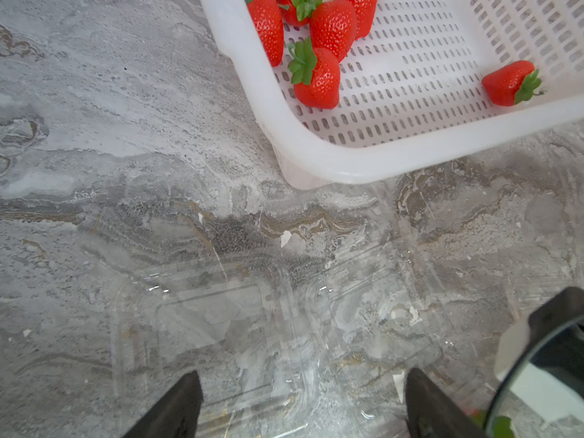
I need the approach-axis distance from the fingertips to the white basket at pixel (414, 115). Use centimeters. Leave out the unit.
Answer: 20.1
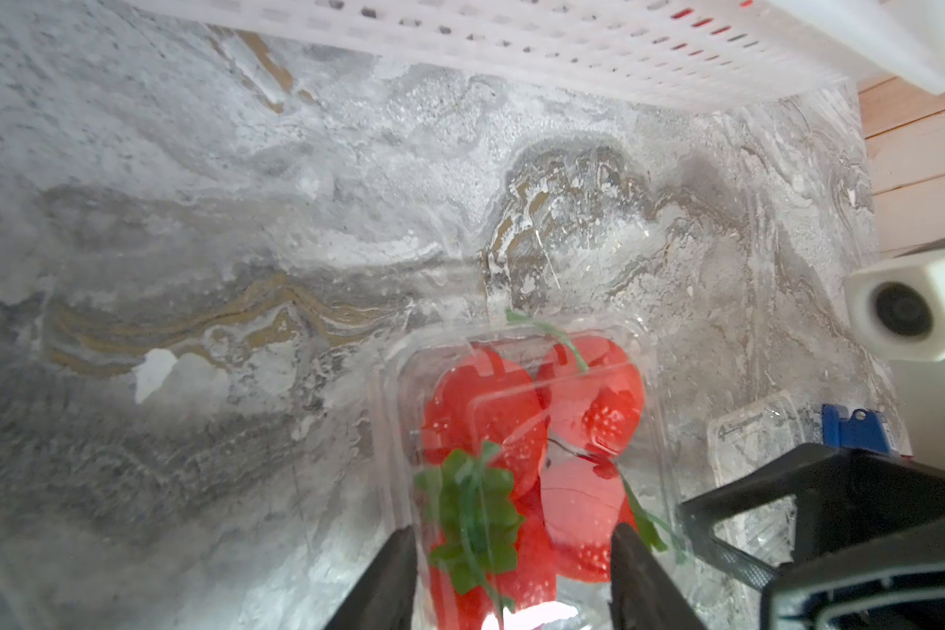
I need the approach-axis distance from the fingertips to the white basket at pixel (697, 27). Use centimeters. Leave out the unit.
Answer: 8.4
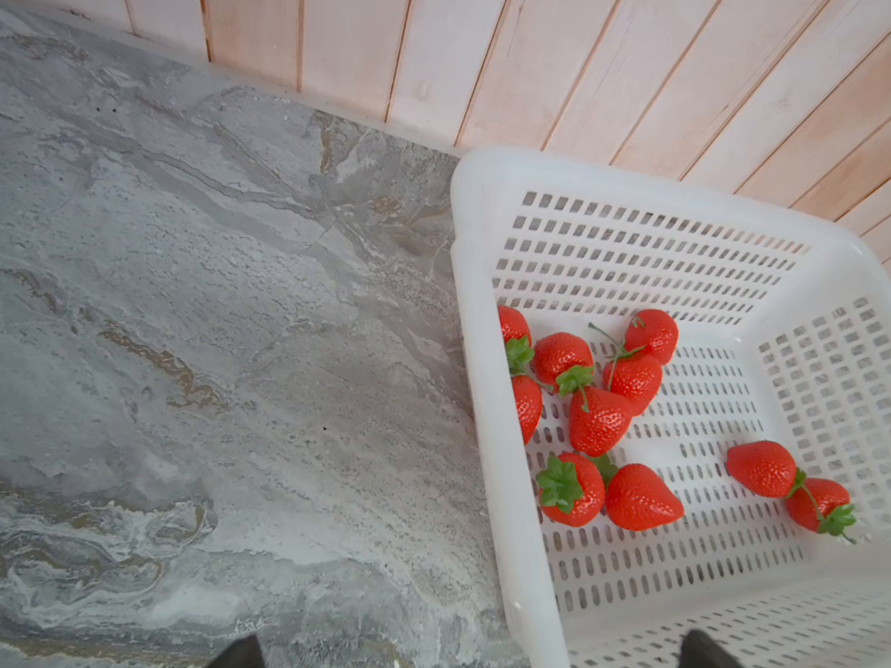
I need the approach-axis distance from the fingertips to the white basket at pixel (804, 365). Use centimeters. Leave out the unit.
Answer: 26.1
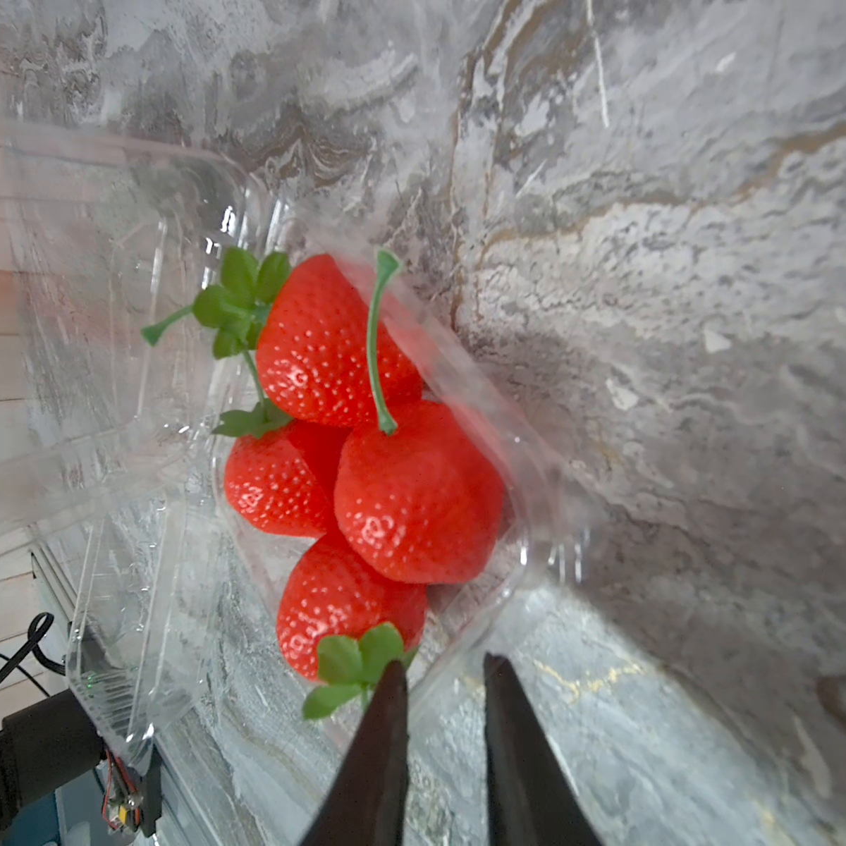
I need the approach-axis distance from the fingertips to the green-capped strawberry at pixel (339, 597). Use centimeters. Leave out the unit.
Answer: 2.0
